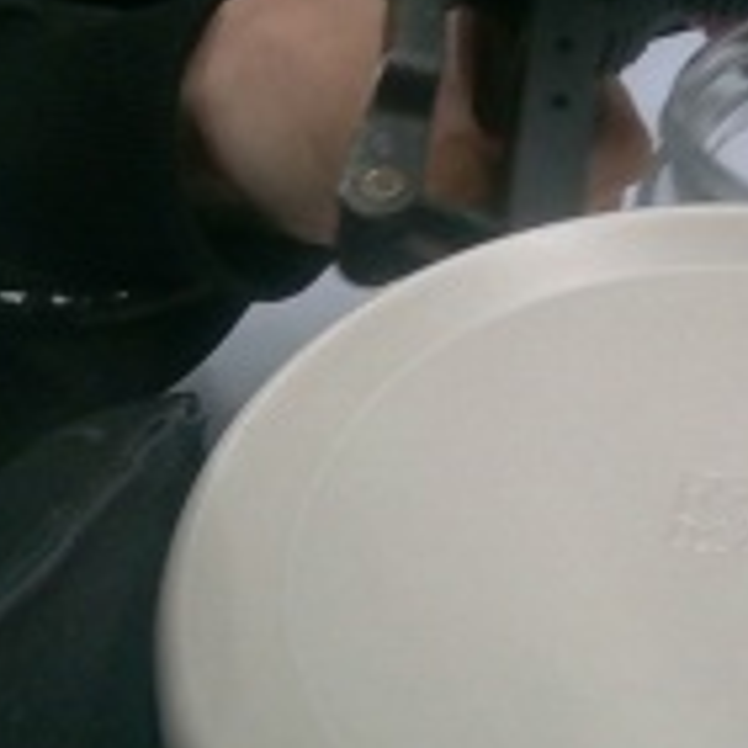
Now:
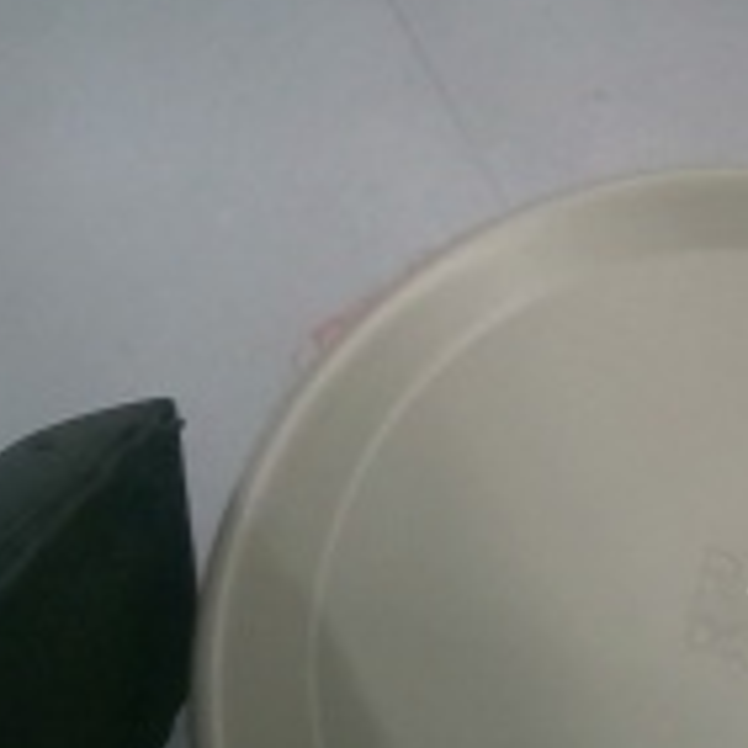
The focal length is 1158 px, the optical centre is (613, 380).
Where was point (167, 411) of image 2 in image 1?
on the gripper
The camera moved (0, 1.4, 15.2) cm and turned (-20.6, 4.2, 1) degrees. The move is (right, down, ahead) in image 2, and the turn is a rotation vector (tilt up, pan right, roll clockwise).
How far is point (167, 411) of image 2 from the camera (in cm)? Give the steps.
In image 1: it moves with the camera, so can't triangulate
Depth ≈ 8.5 cm
